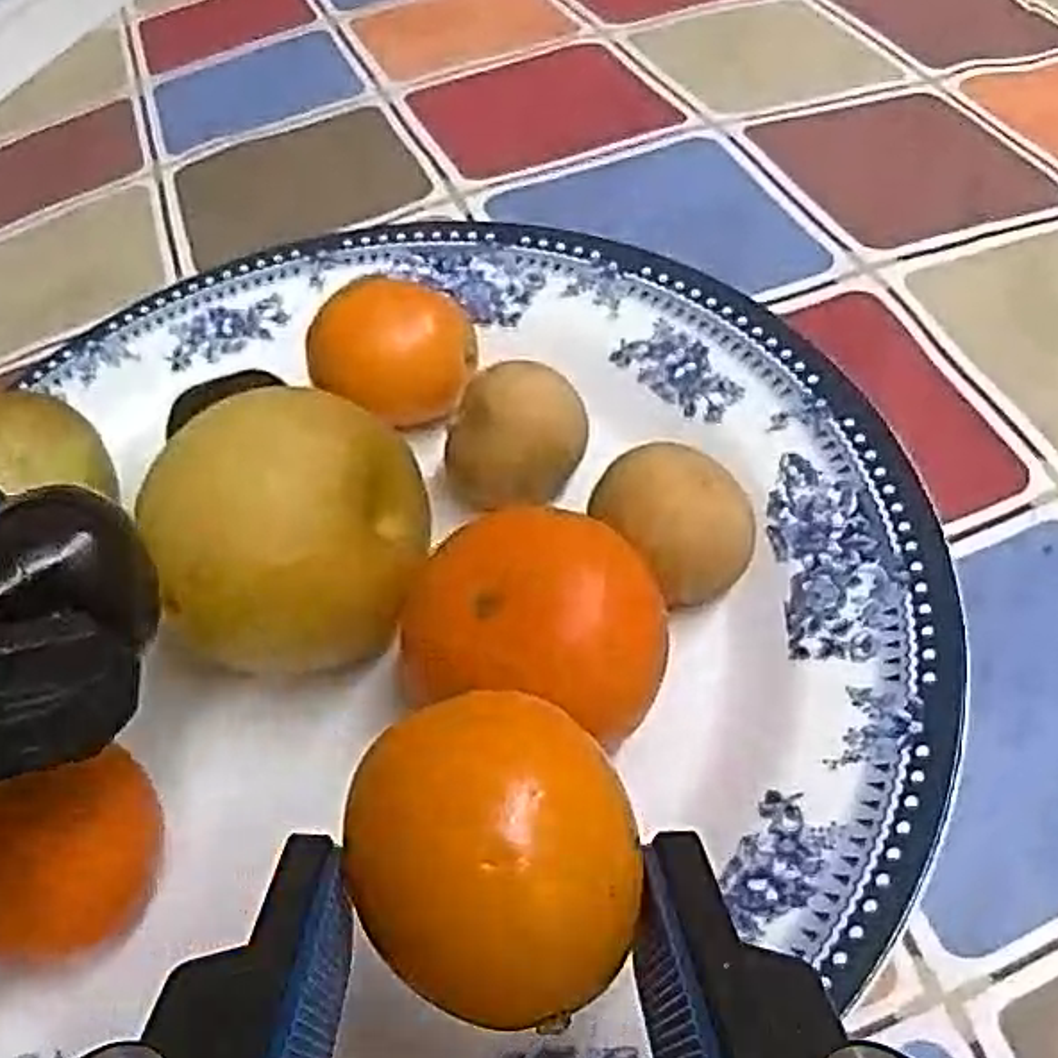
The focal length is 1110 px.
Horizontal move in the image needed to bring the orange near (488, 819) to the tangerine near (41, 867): left.
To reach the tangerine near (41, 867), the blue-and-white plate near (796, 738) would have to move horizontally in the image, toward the left.
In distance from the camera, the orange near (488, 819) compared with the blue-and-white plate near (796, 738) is closer.
